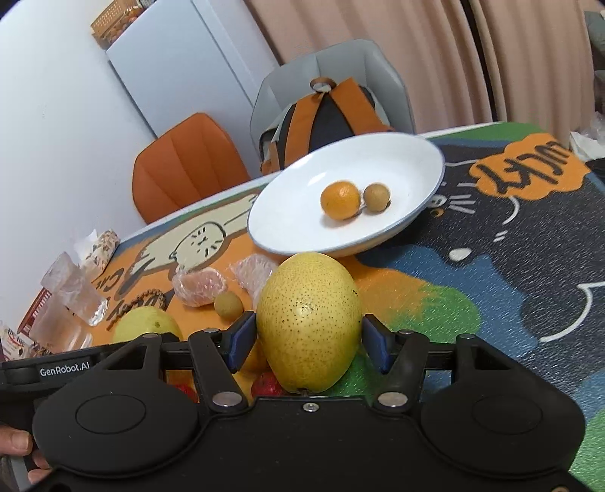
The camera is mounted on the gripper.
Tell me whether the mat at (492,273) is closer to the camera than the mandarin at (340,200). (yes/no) yes
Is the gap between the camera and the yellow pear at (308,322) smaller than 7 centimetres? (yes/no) no
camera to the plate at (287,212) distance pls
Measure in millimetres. 314 millimetres from the camera.
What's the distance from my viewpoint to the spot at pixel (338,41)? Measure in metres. About 1.089 metres.
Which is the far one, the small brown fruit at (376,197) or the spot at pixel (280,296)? The small brown fruit at (376,197) is further away.
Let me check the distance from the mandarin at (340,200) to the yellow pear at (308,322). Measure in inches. ~6.3 inches
